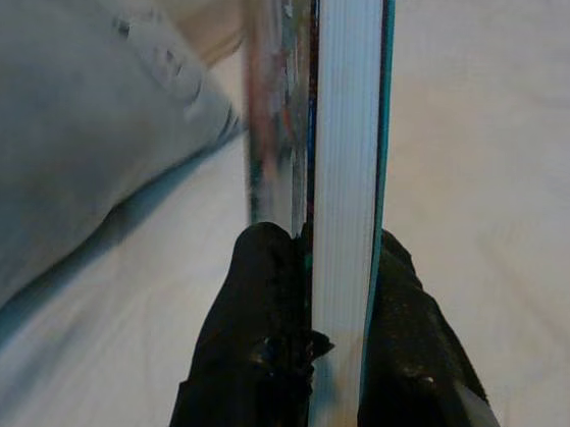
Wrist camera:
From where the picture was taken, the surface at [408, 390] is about 6 cm away.
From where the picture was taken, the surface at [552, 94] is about 40 cm away.
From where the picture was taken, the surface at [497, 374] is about 22 cm away.
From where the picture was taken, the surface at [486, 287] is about 25 cm away.
